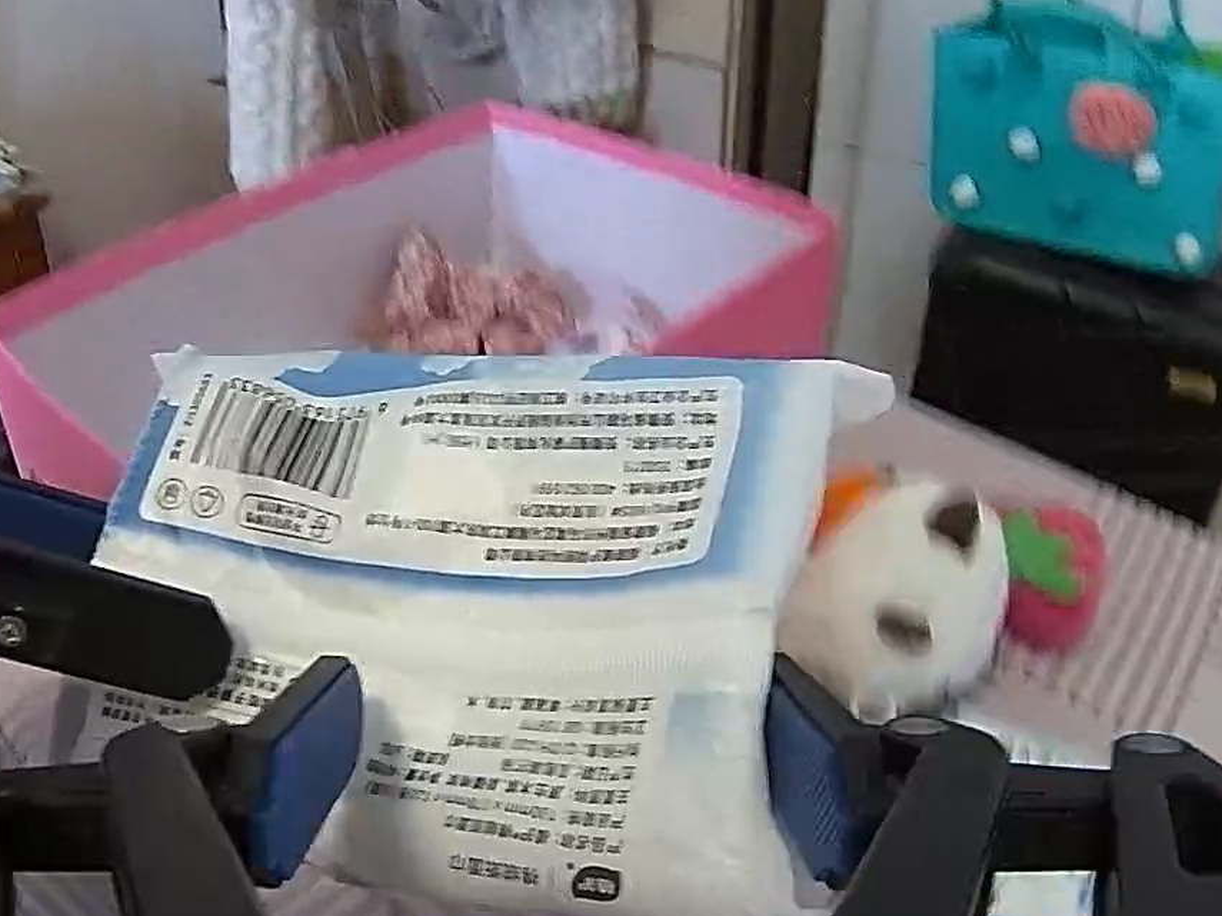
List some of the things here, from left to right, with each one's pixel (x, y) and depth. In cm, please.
1. white panda plush toy: [898, 605]; 32.4 cm
2. red strawberry plush toy: [1056, 553]; 37.0 cm

